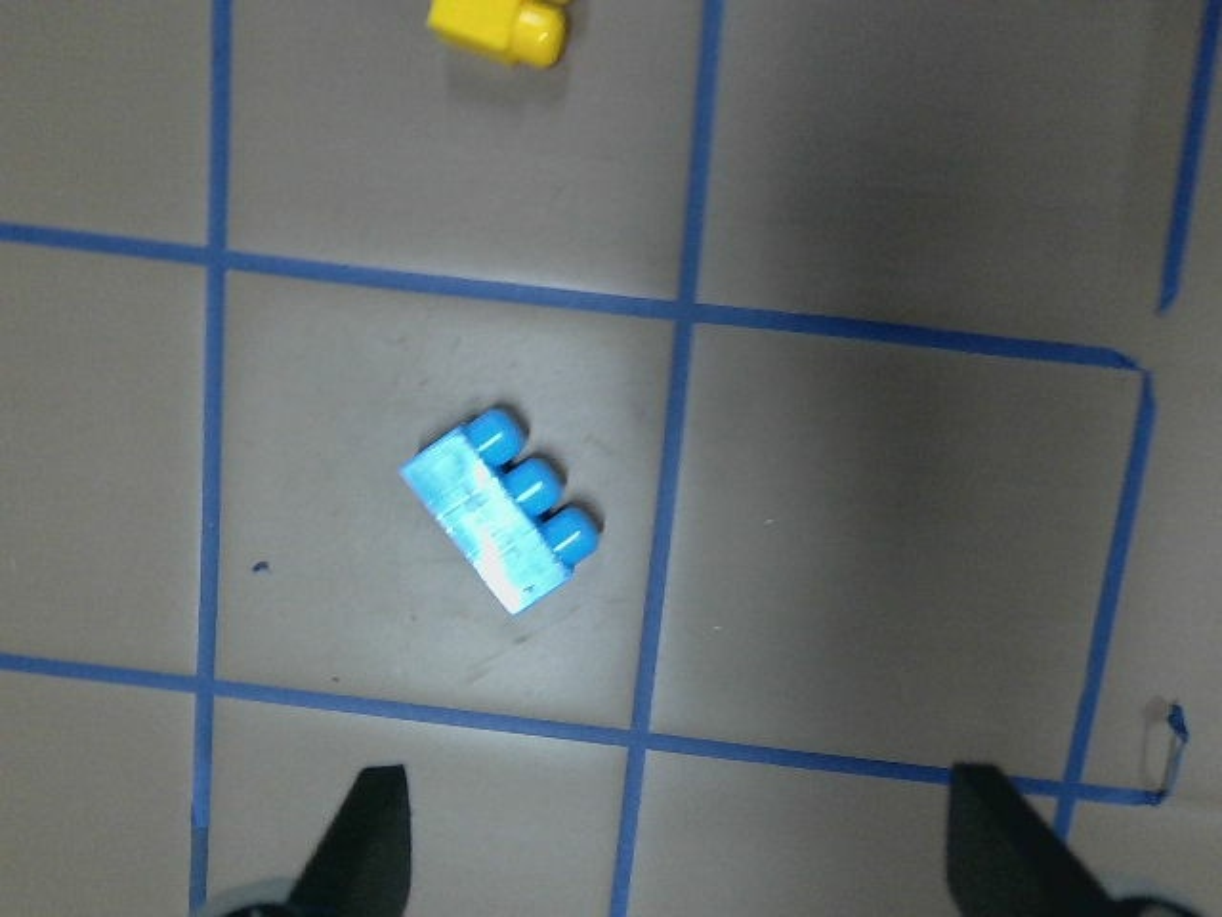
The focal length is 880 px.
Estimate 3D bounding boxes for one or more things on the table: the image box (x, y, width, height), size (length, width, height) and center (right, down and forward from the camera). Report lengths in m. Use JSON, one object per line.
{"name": "blue toy block", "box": [399, 409, 201, 206], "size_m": [0.092, 0.059, 0.028], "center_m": [-0.052, 0.023, 0.445]}

